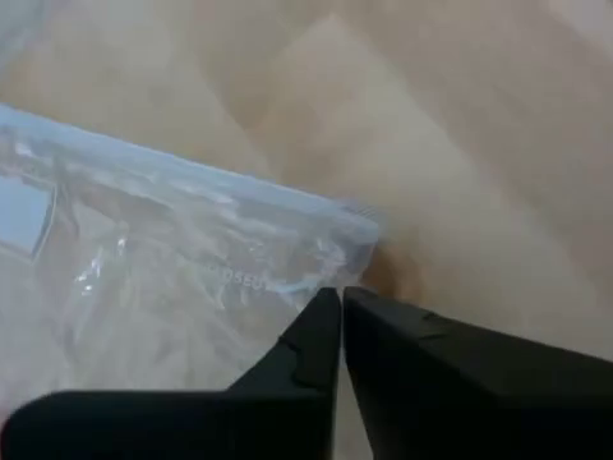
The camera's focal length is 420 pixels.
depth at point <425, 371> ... 6 cm
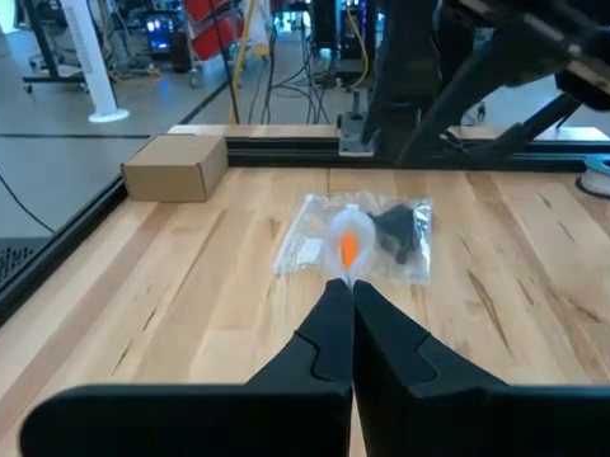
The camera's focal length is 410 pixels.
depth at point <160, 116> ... 315 cm
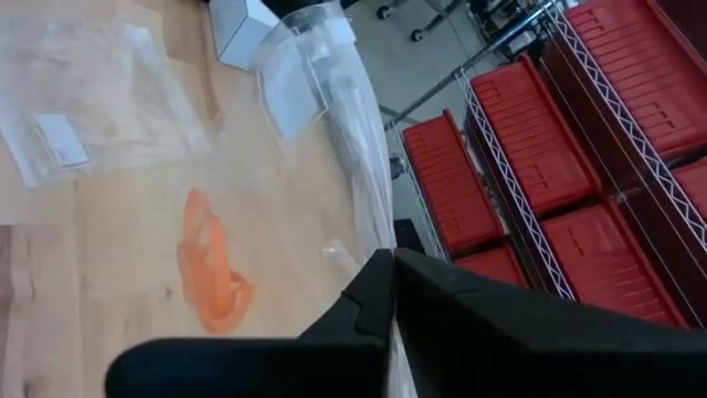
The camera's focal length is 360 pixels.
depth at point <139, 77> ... 36 cm
